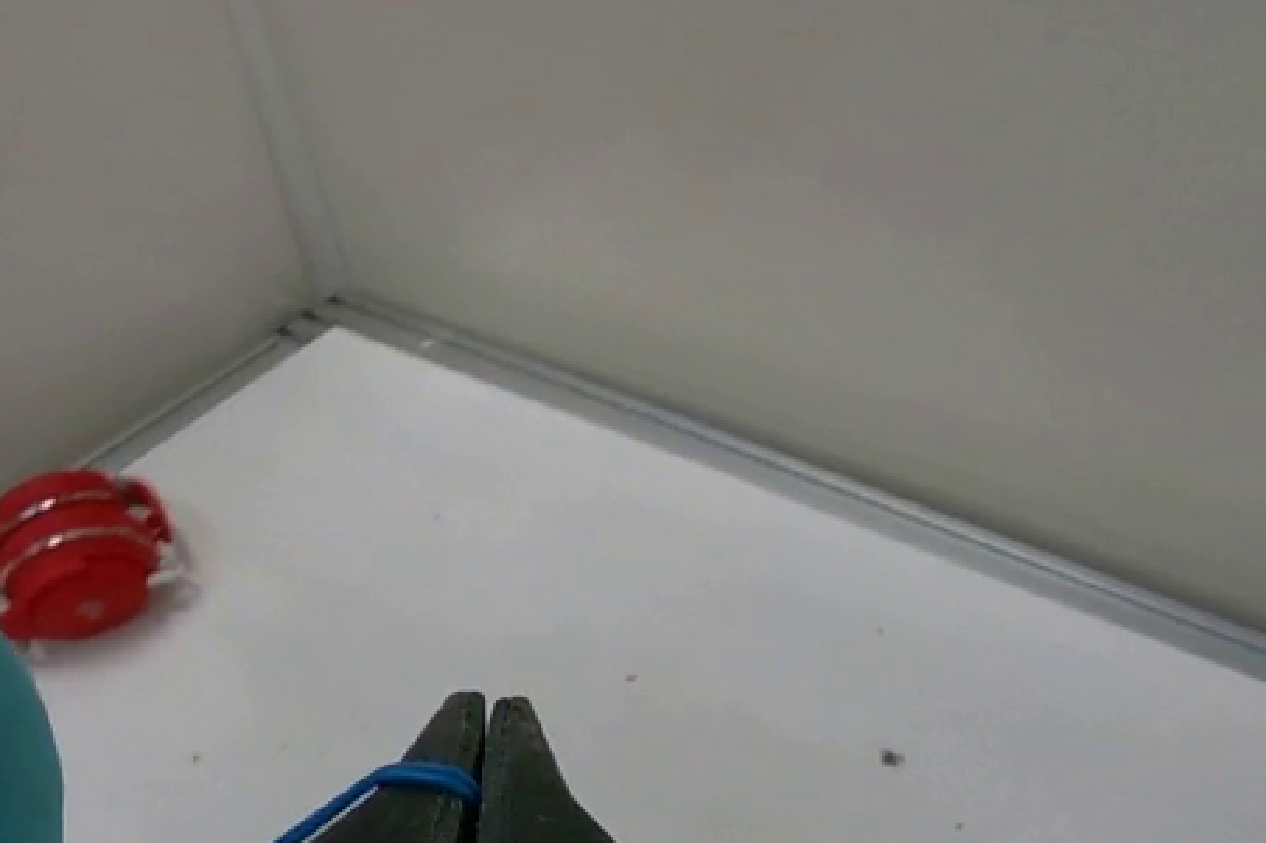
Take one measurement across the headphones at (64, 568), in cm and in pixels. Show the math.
Real size ≈ 10.3 cm
Endpoints: (22, 483), (96, 631)
Size in the image = √((96 − 22)² + (631 − 483)²) = 165 px
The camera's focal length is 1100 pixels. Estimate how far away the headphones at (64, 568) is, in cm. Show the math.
Distance = focal length × real size / size in the image = 1100 × 10.3 / 165 = 68.7 cm
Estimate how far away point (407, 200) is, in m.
0.852
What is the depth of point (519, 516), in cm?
71.3
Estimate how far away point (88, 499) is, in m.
0.669
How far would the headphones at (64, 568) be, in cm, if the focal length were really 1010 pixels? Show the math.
Distance = focal length × real size / size in the image = 1010 × 10.3 / 165 = 63.0 cm
